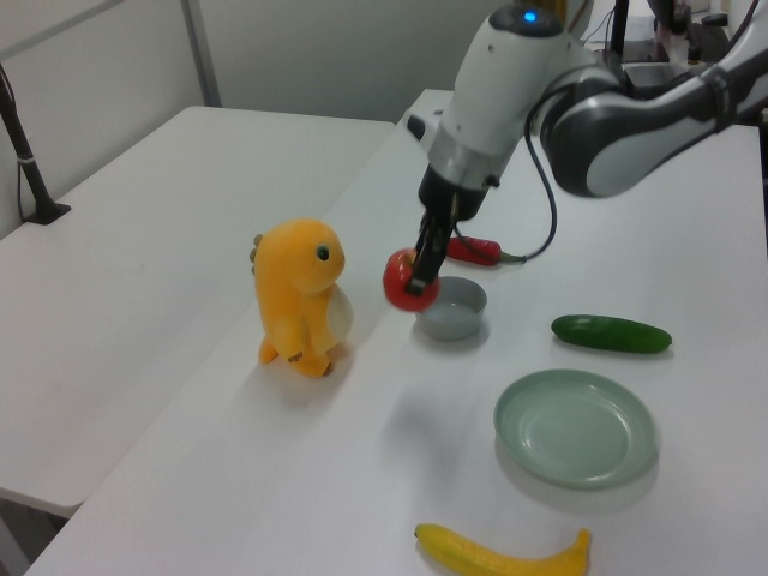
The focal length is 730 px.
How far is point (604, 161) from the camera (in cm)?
67.9
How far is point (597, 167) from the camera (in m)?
0.68
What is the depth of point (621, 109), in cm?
68.2
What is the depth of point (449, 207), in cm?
81.0
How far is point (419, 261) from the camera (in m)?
0.83
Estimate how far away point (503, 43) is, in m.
0.68
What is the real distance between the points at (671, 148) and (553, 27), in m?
0.16
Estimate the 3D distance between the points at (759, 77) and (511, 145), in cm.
23.5
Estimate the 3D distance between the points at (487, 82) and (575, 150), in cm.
10.7
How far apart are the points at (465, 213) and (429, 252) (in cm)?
6.0
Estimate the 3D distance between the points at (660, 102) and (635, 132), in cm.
4.1
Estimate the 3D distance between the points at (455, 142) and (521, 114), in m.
0.07
